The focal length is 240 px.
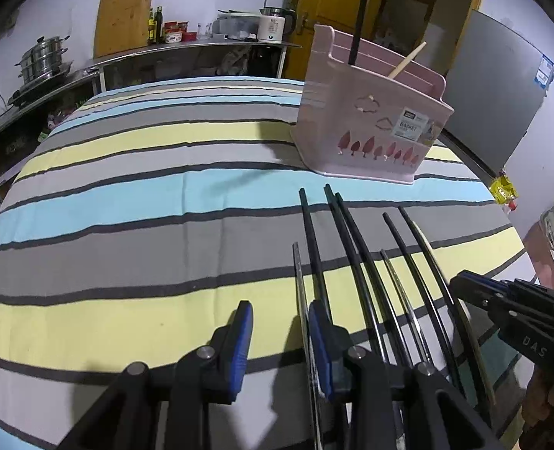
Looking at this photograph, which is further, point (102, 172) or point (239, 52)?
point (239, 52)

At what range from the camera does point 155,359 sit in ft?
0.315

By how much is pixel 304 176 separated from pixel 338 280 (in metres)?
0.103

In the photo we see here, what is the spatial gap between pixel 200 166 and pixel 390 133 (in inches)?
7.08

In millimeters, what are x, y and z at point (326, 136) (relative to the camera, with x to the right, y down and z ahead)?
(44, -80, 198)

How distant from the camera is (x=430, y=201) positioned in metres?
0.233

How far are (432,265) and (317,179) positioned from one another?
5.10 inches

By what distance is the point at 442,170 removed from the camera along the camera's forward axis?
0.297 m

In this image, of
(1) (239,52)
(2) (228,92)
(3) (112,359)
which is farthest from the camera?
(1) (239,52)

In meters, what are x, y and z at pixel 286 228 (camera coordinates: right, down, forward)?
(0.007, 0.002, 0.168)

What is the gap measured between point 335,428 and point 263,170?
7.83 inches

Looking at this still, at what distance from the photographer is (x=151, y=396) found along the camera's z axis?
0.056 m

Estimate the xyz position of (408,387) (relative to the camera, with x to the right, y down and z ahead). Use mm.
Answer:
(47, 56, 59)

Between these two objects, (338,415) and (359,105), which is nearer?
(338,415)

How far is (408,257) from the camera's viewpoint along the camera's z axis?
0.171 metres

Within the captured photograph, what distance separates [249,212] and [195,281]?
2.55 inches

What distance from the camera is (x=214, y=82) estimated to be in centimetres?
39.9

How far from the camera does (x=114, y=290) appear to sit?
0.375 feet

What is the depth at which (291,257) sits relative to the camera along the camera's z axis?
0.152 meters

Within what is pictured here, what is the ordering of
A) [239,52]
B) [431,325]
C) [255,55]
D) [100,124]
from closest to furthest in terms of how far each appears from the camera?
[431,325] < [100,124] < [239,52] < [255,55]

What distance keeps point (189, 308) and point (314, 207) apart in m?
0.121

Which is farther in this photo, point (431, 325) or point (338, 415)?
point (431, 325)

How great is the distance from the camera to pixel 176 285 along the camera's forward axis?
126 millimetres
